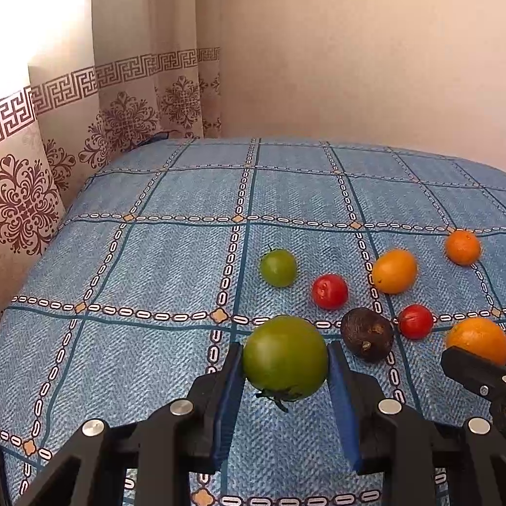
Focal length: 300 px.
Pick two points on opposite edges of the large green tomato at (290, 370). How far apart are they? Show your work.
True size ≈ 3.4 cm
Edges: (266, 321), (304, 398)
Size in pixels = √((304 − 266)² + (398 − 321)²) = 86 px
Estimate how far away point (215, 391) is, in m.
0.085
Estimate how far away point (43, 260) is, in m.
0.245
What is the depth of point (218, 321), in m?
0.215
